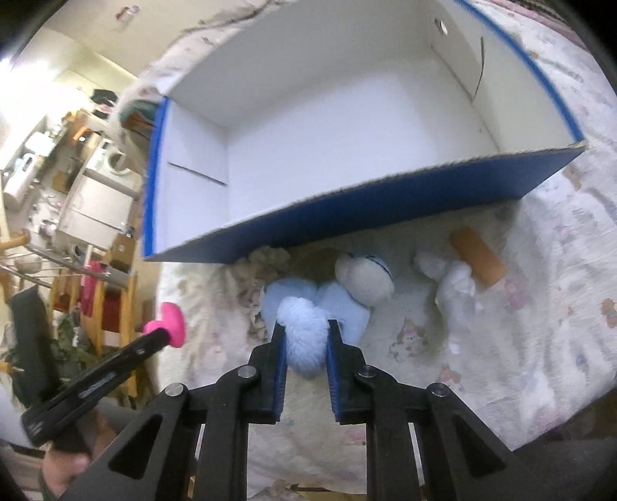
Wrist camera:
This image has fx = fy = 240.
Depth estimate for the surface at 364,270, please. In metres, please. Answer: Roughly 0.136 m from the viewpoint.
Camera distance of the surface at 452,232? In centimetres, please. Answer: Close to 16.0 cm.
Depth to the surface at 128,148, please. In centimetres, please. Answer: That's 53.6 cm.
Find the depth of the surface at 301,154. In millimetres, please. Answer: Looks like 238 mm.
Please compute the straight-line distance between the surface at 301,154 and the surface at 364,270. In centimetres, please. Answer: The distance is about 16.6 cm.
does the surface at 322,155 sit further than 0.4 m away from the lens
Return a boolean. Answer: false
